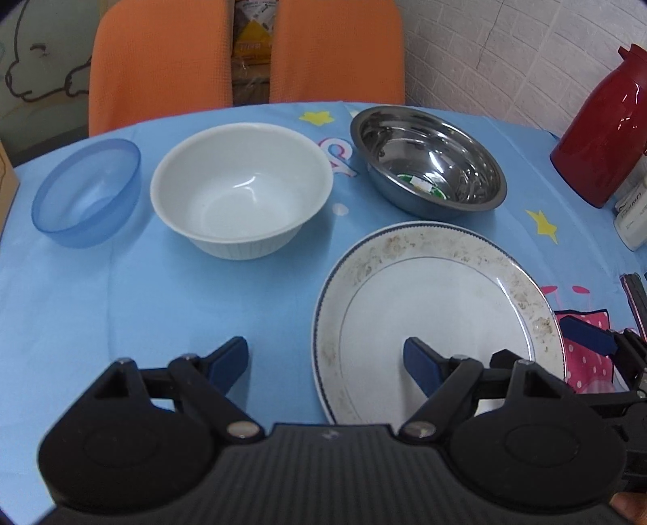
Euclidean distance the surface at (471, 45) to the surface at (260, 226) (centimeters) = 79.1
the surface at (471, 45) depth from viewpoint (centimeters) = 57.3
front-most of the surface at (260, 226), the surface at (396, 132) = surface at (260, 226)
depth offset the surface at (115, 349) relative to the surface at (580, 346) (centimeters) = -5.5
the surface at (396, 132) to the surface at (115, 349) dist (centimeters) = 28.0
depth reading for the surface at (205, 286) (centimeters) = 17.5
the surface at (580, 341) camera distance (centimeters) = 19.5
